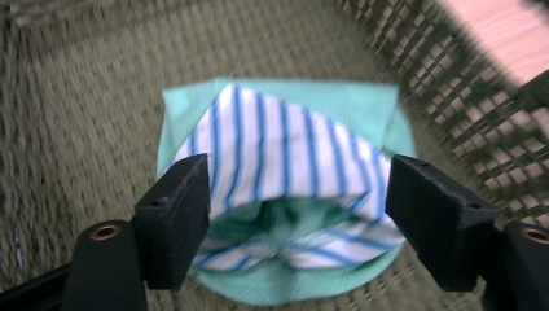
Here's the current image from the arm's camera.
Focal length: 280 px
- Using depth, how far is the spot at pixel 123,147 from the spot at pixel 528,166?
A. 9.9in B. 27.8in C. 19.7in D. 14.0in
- A
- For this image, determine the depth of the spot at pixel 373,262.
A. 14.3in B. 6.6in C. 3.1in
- B
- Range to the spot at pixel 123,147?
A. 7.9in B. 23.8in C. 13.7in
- A
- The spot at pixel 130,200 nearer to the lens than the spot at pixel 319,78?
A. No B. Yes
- B
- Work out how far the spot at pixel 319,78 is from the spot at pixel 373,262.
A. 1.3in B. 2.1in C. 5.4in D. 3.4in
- C
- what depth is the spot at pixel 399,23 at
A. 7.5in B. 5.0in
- A
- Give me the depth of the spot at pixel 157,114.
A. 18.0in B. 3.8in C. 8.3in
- C
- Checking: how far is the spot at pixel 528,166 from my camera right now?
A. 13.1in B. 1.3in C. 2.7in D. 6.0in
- D
